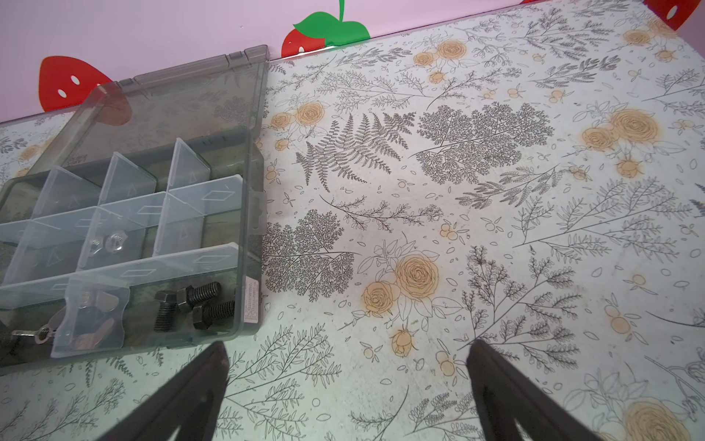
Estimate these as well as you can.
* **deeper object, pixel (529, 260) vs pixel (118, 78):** pixel (118, 78)
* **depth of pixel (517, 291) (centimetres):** 21.4
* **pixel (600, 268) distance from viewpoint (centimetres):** 21.3
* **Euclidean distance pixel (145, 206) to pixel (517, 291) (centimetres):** 36.2
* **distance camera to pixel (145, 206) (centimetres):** 25.3
